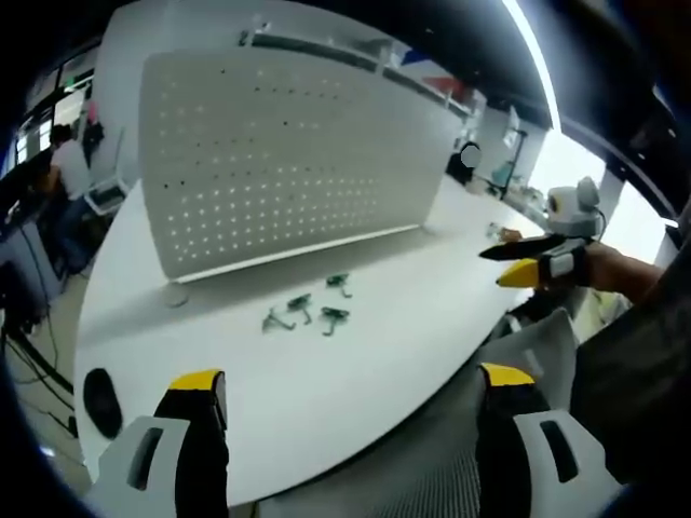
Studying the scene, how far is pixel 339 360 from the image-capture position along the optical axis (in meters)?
0.299

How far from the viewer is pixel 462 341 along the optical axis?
365 millimetres

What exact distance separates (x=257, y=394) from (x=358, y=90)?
0.482 metres

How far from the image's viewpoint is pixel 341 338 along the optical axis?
33.0 centimetres

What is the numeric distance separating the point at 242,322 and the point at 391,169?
427 millimetres

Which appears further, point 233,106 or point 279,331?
point 279,331

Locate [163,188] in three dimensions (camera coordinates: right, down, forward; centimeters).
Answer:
(-25.8, -10.6, 22.9)

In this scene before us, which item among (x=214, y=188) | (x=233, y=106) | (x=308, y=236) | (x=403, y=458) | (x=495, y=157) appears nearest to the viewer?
(x=403, y=458)

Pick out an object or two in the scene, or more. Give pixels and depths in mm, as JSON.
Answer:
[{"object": "desk", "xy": [378, 356], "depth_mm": 316}, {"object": "pegboard", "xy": [281, 162], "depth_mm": 326}]

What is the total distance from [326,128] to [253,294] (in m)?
0.301

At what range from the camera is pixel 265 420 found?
20.9 cm

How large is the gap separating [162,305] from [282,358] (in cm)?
22.7

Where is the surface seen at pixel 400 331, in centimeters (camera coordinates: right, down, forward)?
(8.4, 11.2, 36.1)

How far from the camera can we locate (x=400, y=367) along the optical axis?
30.7cm

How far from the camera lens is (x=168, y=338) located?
0.247 m

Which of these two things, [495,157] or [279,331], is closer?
[279,331]

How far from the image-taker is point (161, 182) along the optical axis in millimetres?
223

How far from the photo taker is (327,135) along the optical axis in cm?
34.1
